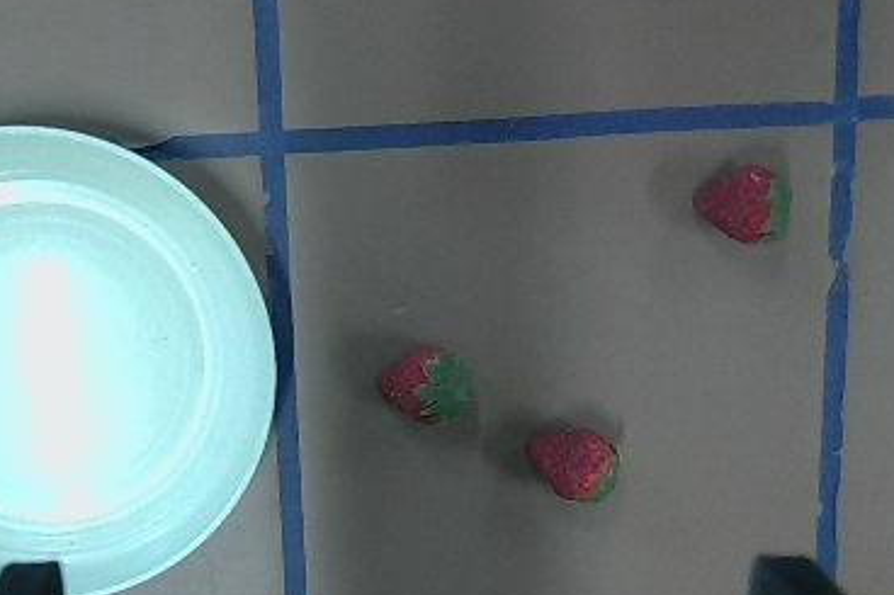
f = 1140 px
**Question:** Pulling the strawberry located at [744, 202] to centre it in the picture: is the trailing edge its right or left side?
**Answer:** right

**Question:** Which way, right or left, is the wrong direction to pan the camera to centre the strawberry located at [744, 202]?
**Answer:** left

